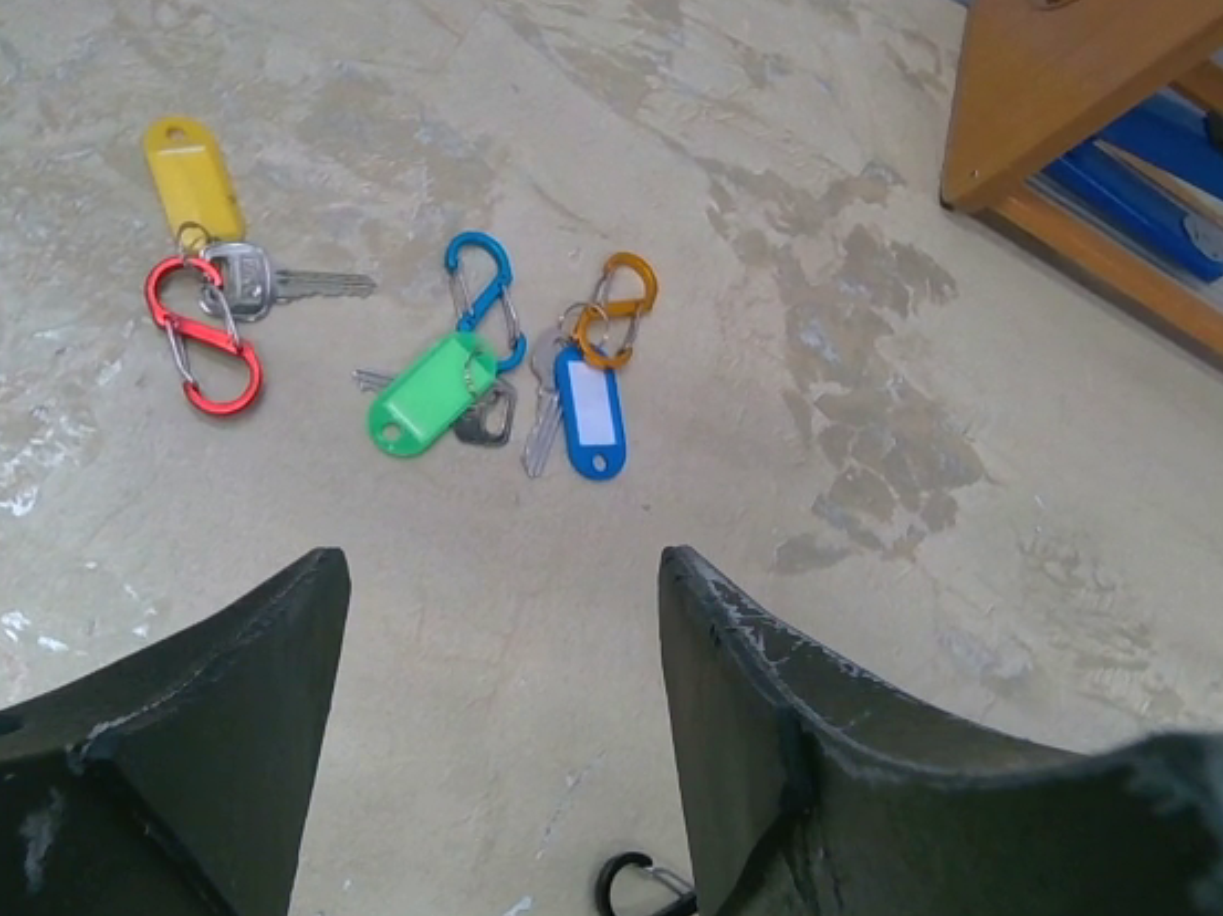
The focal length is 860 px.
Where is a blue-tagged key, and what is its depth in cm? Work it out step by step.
Position in the image: (589, 394)
Opposite edges: (583, 357), (601, 478)
Span in the image = √((601 - 583)² + (478 - 357)²) = 122 px
True span ≈ 4.2 cm
Depth = focal length × true span / span in the image = 860 × 4.2 / 122 = 29.6 cm
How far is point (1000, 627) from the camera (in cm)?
33.1
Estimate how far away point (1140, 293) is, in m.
0.398
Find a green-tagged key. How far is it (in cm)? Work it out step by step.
Position in the image: (456, 372)
Opposite edges: (377, 446), (484, 343)
Span in the image = √((484 - 377)² + (446 - 343)²) = 149 px
True span ≈ 4.8 cm
Depth = focal length × true span / span in the image = 860 × 4.8 / 149 = 27.7 cm
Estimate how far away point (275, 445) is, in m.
0.255
